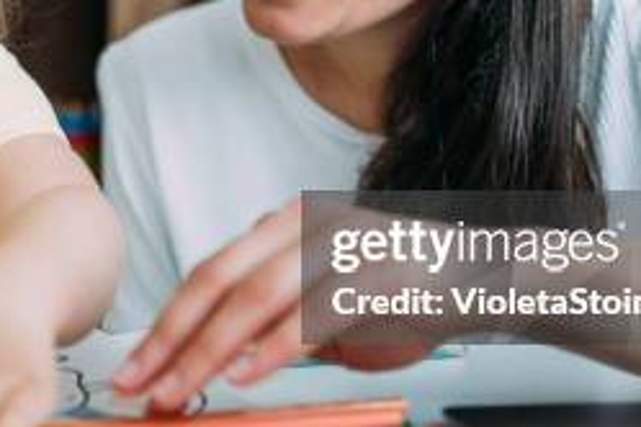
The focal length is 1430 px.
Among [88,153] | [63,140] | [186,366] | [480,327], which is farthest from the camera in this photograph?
[88,153]

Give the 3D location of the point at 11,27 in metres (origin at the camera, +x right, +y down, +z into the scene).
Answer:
(-0.22, -0.13, 0.99)

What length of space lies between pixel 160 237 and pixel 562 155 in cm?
36

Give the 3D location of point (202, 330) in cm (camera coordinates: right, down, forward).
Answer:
(-5, 4, 55)

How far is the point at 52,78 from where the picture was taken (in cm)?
216

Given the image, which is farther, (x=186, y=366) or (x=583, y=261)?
(x=583, y=261)

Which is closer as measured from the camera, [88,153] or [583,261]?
[583,261]

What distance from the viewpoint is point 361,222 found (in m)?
0.61

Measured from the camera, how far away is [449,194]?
113 centimetres

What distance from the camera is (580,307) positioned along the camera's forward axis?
688 millimetres

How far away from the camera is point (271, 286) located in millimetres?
547

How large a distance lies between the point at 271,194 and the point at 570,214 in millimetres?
262

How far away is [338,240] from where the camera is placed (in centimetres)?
58

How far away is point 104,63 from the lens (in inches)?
52.2

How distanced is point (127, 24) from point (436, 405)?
1.33 metres

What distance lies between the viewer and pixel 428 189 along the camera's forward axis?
113 centimetres

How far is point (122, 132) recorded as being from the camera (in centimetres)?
130

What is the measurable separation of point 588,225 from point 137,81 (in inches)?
17.0

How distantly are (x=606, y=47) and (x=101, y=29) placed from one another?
1.20 metres

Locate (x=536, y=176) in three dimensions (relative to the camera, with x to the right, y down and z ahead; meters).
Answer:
(0.17, -0.03, 1.13)

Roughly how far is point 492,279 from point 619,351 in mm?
63

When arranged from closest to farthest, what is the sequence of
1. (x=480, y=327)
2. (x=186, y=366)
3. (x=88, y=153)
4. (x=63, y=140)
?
(x=186, y=366) < (x=480, y=327) < (x=63, y=140) < (x=88, y=153)
